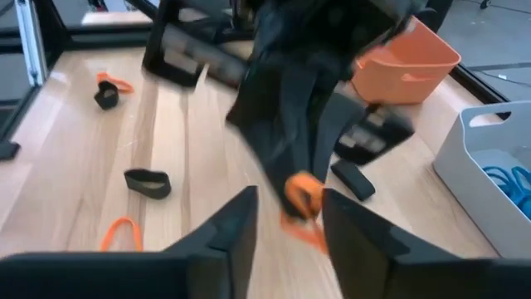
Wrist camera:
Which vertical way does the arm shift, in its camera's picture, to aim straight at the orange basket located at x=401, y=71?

Up

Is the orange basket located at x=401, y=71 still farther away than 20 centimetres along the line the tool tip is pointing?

Yes

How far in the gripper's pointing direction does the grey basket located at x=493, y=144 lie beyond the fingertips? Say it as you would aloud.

Twenty-five centimetres

